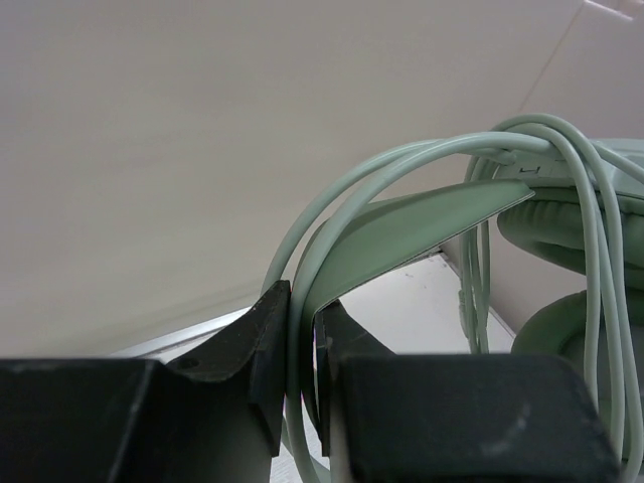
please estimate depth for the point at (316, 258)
Somewhere near 12.0 cm.
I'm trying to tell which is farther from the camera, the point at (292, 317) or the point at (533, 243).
Looks like the point at (533, 243).
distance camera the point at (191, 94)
It's 38.5 cm away.
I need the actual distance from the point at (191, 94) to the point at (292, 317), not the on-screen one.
About 34.0 cm apart.
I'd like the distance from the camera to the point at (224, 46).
36.8 cm, roughly.
